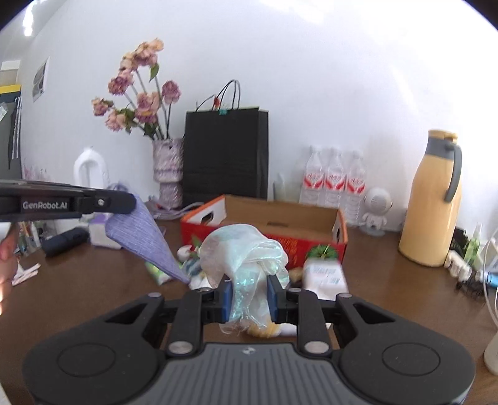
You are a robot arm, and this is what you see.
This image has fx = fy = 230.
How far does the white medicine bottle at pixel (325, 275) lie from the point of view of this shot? 33.7 cm
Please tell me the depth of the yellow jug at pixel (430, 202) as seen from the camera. 40.0 cm
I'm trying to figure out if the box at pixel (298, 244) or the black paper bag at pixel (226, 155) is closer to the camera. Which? the box
